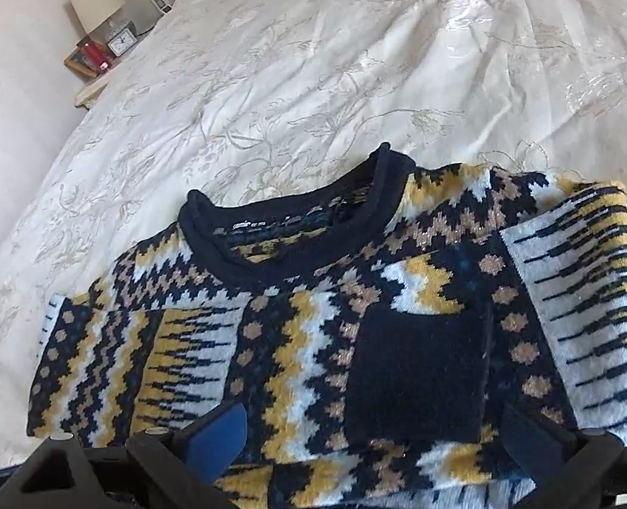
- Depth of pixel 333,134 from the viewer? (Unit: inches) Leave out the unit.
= 14.0
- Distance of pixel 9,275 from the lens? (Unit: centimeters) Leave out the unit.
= 56.3
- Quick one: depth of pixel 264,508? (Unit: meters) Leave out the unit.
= 0.197
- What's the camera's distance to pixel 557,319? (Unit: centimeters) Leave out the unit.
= 17.9
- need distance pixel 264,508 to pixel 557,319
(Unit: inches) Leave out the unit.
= 6.9
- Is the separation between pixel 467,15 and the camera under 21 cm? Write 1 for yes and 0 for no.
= 0
